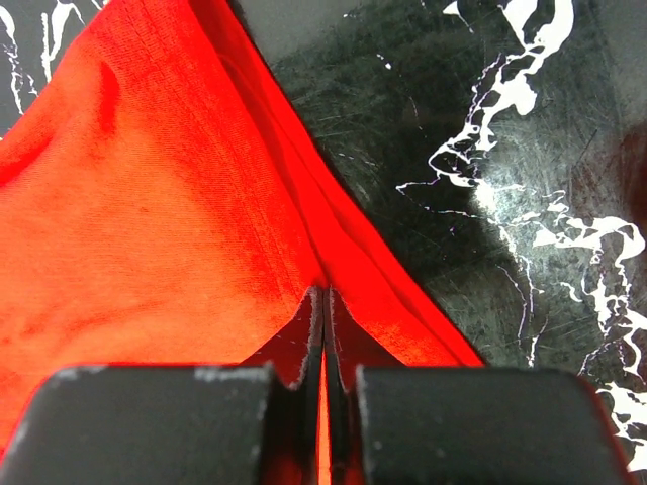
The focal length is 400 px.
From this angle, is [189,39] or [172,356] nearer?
[189,39]

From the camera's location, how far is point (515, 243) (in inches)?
5.11

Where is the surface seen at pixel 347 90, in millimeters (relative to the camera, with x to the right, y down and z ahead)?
(6, -49, 124)

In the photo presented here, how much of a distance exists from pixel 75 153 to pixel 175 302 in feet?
0.23

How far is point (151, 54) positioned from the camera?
12.7 cm

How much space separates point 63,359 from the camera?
206mm

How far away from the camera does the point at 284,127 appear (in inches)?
5.22

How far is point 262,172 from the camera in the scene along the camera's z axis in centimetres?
13.9

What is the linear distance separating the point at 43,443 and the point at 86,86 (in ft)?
0.47

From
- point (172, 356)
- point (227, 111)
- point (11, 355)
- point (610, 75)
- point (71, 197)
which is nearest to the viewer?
point (610, 75)

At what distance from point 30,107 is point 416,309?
6.35 inches

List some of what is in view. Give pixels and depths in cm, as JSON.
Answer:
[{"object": "cloth", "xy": [152, 202], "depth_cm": 15.4}]

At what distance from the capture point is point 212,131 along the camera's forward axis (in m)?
0.14

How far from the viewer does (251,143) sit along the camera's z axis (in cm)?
13.5

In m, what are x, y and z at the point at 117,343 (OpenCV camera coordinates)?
(-0.102, 0.047, 0.191)

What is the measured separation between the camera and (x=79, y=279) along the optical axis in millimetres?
178

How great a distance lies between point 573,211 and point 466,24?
65mm

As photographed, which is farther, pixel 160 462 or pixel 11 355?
pixel 11 355
